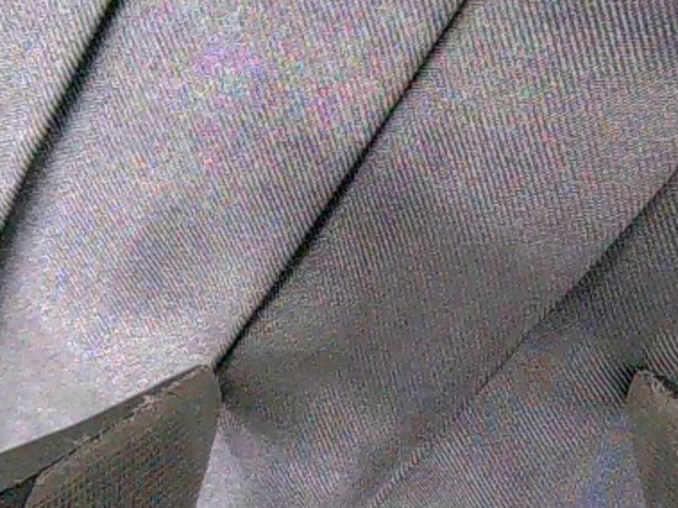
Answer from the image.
Query: distance from camera to the point at <478, 304> (meters)?
Result: 0.134 m.
Query: Who is nearer to the camera, the point at <662, 203> or the point at <84, 154>?
Result: The point at <662, 203>.
Query: How far from the camera would you say the point at <8, 503> is (meters)?
Result: 0.086 m.
Query: If I'm looking through this camera, how far away is the point at <313, 211> (meters)?
Result: 0.137 m.
Query: Please tell me the depth of the point at <330, 467> as seen from the camera. (Unit: meters)
Result: 0.156 m.
Query: How far are the point at <396, 421> and the point at <8, 503> from each other (meters)?
Result: 0.081 m.
Query: How far is the point at <396, 421> from me, looking through this camera (meters)?
Result: 0.149 m.
